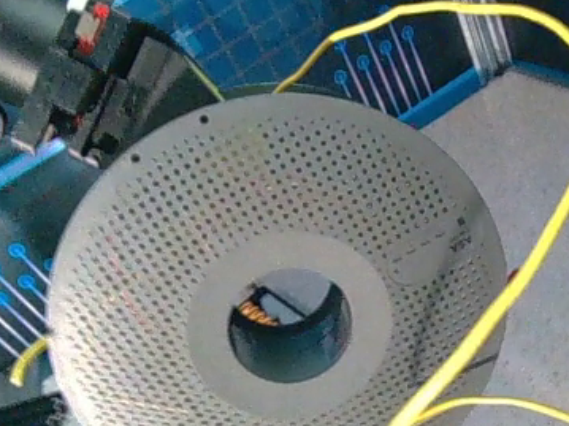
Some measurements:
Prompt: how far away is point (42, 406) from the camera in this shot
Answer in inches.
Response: 26.5 inches

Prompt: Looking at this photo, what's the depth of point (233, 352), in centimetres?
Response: 26.6 centimetres

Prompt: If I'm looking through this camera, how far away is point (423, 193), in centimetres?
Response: 25.3 centimetres

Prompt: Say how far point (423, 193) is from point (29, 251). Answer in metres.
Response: 0.628 metres

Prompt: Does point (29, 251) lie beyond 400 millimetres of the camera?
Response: Yes

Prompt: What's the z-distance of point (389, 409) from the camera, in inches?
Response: 10.9 inches

